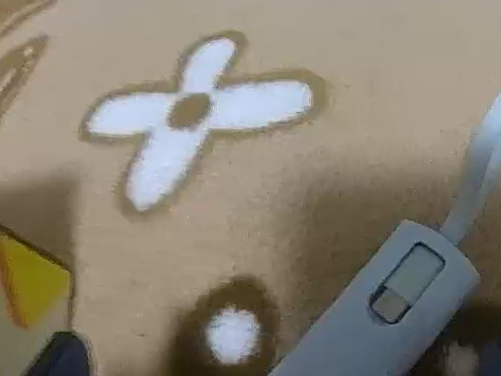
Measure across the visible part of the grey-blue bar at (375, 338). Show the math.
True span ≈ 2.7 cm
Edges: (333, 302), (411, 369)
Apparent span = √((411 − 333)² + (369 − 302)²) = 103 px
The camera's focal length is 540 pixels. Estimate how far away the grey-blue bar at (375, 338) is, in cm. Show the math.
Distance from the camera = focal length × true span ÷ apparent span = 540 × 2.7 ÷ 103 = 14.2 cm
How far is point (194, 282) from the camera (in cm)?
17.8
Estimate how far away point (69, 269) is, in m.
0.193
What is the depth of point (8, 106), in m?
0.280
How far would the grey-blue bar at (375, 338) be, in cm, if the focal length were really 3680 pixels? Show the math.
Distance from the camera = focal length × true span ÷ apparent span = 3680 × 2.7 ÷ 103 = 96.5 cm
